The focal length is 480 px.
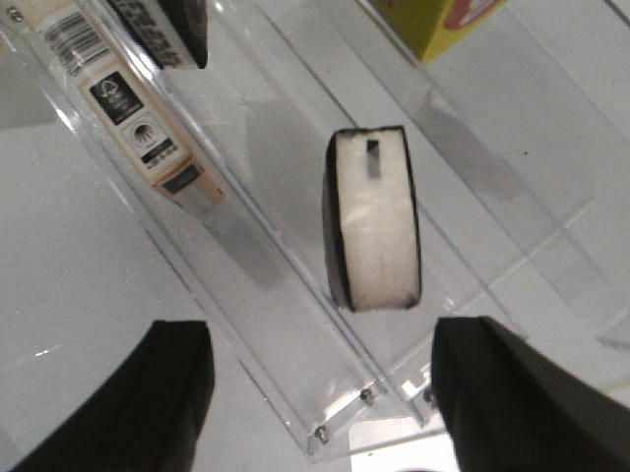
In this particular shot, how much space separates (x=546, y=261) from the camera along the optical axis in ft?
0.974

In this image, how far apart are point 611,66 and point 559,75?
0.117ft

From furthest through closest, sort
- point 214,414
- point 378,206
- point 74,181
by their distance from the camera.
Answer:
point 74,181 > point 214,414 > point 378,206

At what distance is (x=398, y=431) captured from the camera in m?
0.280

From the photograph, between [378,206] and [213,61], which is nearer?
[378,206]

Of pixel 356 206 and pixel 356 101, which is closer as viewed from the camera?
pixel 356 206

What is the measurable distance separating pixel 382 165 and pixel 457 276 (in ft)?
0.560

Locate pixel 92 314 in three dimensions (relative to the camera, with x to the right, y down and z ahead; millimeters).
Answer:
(-130, 53, 288)

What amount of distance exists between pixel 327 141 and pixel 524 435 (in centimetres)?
24.6

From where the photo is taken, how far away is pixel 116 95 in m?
0.214

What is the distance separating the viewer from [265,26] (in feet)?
1.045

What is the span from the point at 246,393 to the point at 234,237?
92mm

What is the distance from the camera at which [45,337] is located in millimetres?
286

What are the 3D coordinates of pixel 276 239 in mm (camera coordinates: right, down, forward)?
(-22, 9, 296)

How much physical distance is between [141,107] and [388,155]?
123 mm

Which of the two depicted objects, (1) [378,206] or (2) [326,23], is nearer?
(1) [378,206]

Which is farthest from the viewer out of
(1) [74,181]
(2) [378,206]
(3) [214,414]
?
(1) [74,181]

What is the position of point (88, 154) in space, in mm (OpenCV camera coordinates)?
(-139, -43, 303)

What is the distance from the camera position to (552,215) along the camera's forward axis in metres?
0.301

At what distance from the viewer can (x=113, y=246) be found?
295 millimetres

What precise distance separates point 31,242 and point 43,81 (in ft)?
0.336

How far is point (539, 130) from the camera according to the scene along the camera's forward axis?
0.310 meters

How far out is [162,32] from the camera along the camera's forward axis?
201 mm
